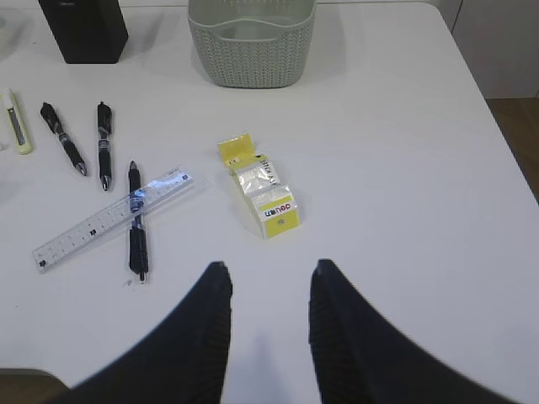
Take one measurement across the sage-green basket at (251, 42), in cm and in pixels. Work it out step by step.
Real size ≈ 13.7 cm
Edge pixels: (194, 44), (309, 44)
Size in the image = 309 − 194 = 115 px
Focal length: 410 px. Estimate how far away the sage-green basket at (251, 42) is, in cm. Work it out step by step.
Depth = focal length × real size / size in the image = 410 × 13.7 / 115 = 48.8 cm
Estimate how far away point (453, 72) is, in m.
0.548
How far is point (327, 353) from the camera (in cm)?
9.4
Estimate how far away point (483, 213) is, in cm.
40.6
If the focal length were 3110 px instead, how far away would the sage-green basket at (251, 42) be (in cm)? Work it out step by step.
Depth = focal length × real size / size in the image = 3110 × 13.7 / 115 = 370.5 cm
